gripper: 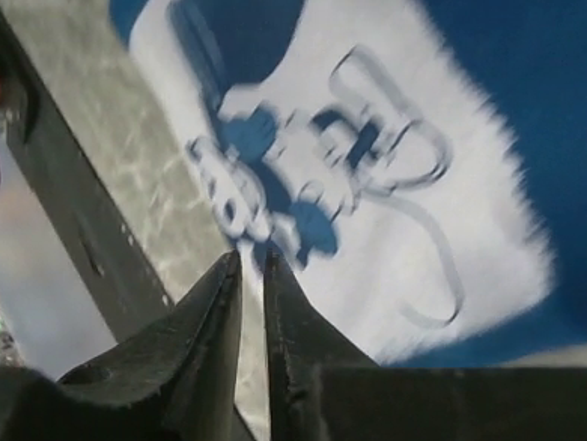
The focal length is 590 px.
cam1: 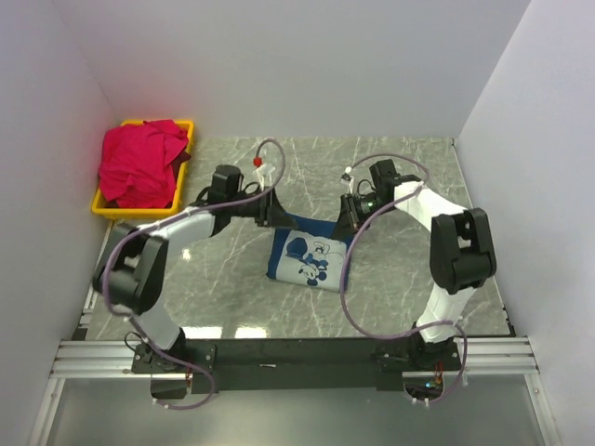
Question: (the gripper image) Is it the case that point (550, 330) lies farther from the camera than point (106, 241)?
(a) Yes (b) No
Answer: (b) No

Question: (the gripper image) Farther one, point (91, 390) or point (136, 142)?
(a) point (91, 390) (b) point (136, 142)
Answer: (b) point (136, 142)

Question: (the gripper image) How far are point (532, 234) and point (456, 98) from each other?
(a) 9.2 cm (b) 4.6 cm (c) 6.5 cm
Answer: (b) 4.6 cm

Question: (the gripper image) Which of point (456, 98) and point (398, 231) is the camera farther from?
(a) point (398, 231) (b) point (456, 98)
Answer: (a) point (398, 231)

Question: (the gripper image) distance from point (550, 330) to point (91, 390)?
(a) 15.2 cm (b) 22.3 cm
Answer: (a) 15.2 cm

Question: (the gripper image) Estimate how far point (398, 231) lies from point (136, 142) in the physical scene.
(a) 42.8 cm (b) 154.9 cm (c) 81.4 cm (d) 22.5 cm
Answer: (d) 22.5 cm

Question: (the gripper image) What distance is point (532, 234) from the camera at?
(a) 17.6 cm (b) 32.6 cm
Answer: (a) 17.6 cm

